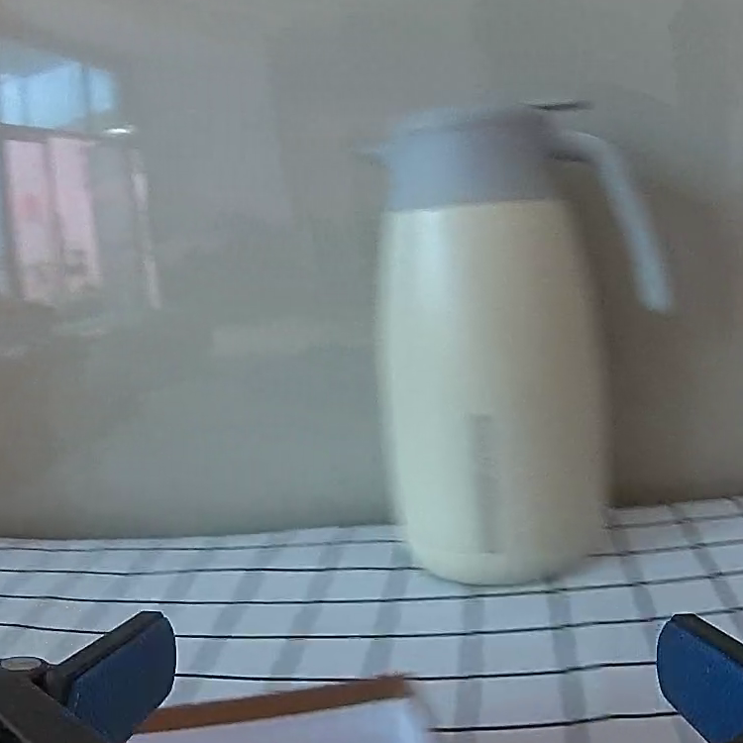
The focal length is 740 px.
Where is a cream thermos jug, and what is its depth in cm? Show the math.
Location: (492, 371)
Opposite edges: (522, 105), (527, 580)
Apparent size = sqrt((527 - 522)^2 + (580 - 105)^2) = 475 px
Real size: about 26.9 cm
Distance = focal length * real size / apparent size = 740 * 26.9 / 475 = 41.9 cm
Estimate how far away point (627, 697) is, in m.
0.310
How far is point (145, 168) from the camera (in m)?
0.501
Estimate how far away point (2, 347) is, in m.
0.548
